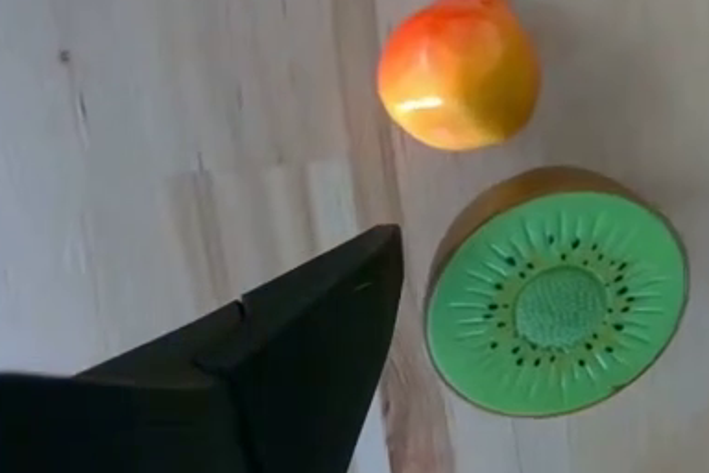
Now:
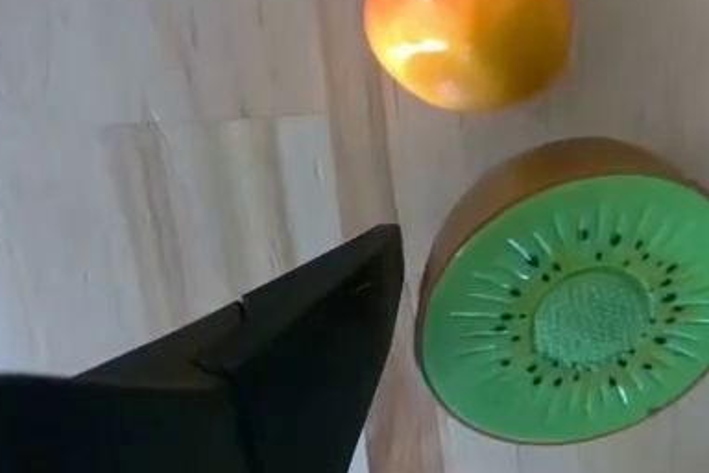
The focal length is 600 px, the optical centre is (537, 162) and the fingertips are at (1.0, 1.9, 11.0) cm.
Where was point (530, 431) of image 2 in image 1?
[517, 405]
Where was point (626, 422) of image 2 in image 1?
[596, 397]
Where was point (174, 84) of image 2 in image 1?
[224, 139]
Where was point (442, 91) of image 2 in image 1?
[439, 136]
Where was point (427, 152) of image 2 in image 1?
[428, 184]
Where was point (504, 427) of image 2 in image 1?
[495, 401]
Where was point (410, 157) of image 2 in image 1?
[415, 189]
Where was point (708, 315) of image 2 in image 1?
[655, 304]
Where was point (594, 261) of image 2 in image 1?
[560, 261]
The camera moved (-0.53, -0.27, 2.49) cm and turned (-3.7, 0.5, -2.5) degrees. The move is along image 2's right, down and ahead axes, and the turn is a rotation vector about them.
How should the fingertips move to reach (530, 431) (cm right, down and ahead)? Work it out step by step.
Same point in image 1: (517, 405)
Lens distortion: small
Without the rotation = (517, 405) rotated by (3.7, -0.5, 2.5) degrees = (503, 360)
Disparity in y = 360 − 431 = -71 px
Pixels from centre = 360 − 162 = 198 px
Depth = (focal length × move down − pixels from centre × move ahead) ÷ disparity = (600 × (-0.27) − 198 × 2.49) ÷ (-71) = (-162 − 493.02) ÷ (-71) = -655.02 ÷ (-71) = 9.2 cm
Right of the camera = (x − centre x) × depth ÷ focal length = (530 − 537) × 9.2 ÷ 600 = -0.1 cm
Down from the camera = (y − centre y) × depth ÷ focal length = (431 − 162) × 9.2 ÷ 600 = 4.1 cm
From the fingertips = (right, down, depth) − fingertips = (-0.1, 4.1, 9.2) − (1.0, 1.9, 11.0) = (-1.1, 2.2, -1.8) cm
Between the fingers? maybe
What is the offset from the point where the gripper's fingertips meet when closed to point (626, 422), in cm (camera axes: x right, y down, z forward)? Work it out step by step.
Same point in image 1: (596, 397)
Lens distortion: small
Without the rotation = (596, 397) rotated by (3.7, -0.5, 2.5) degrees = (580, 355)
Disparity in y = 355 − 422 = -67 px
Pixels from centre = 355 − 162 = 193 px
Depth = (focal length × move down − pixels from centre × move ahead) ÷ disparity = (600 × (-0.27) − 193 × 2.49) ÷ (-67) = (-162 − 480.57) ÷ (-67) = -642.57 ÷ (-67) = 9.6 cm
Right of the camera = (x − centre x) × depth ÷ focal length = (626 − 537) × 9.6 ÷ 600 = 1.4 cm
Down from the camera = (y − centre y) × depth ÷ focal length = (422 − 162) × 9.6 ÷ 600 = 4.2 cm
From the fingertips = (right, down, depth) − fingertips = (1.4, 4.2, 9.6) − (1.0, 1.9, 11.0) = (0.4, 2.3, -1.4) cm
Between the fingers? maybe
